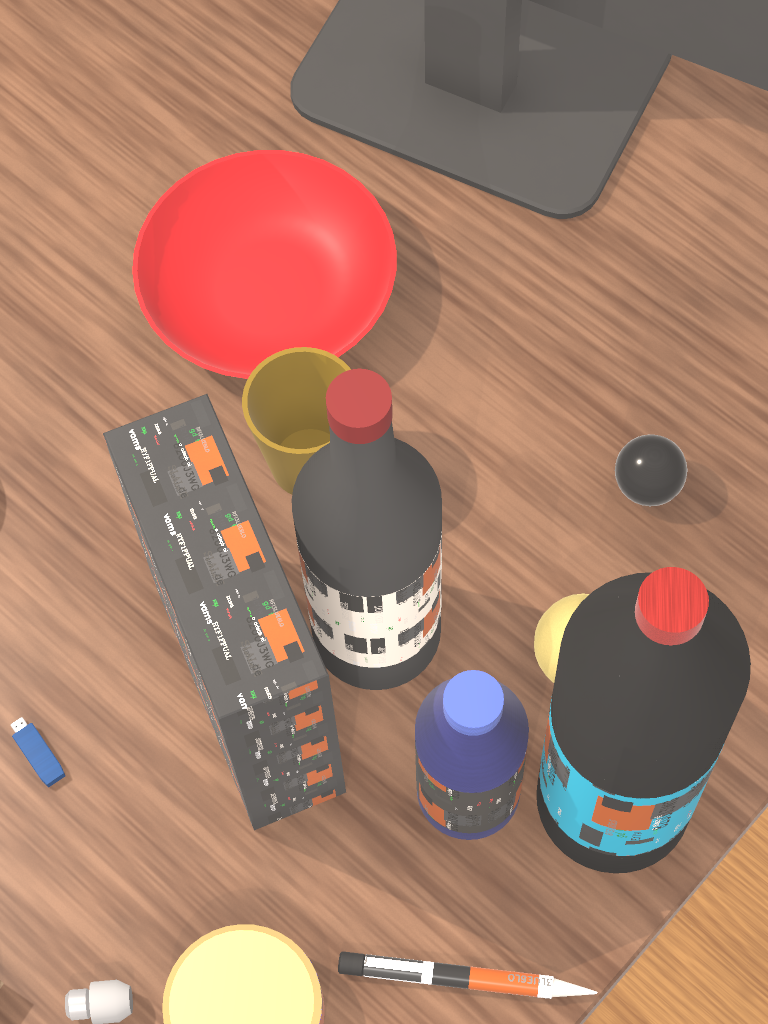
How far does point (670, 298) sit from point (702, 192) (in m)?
0.082

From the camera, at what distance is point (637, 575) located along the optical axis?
93.8 centimetres

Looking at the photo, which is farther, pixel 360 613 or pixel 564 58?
pixel 564 58

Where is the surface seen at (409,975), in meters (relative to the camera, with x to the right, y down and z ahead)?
(0.014, 0.252, 1.093)

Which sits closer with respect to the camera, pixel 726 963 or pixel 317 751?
pixel 317 751

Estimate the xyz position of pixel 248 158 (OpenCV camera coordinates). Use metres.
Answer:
(-0.086, -0.225, 1.278)

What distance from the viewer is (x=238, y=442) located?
1.237 m

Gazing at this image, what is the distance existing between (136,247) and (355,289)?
0.139 metres

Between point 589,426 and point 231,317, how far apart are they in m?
0.235

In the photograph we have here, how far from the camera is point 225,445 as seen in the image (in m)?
1.007

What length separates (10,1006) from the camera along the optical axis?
1103 millimetres

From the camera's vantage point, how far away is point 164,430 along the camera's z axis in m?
1.011

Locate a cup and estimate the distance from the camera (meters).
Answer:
(290, 408), 1.211 meters

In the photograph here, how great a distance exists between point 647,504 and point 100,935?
1.319 ft

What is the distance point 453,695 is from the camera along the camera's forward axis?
0.997 m

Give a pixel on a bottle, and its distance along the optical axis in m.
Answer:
[369, 541], 0.986 m

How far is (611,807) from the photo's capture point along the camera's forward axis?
100.5 cm

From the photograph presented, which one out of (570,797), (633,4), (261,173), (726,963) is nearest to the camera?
(570,797)

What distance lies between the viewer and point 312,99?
4.345 feet
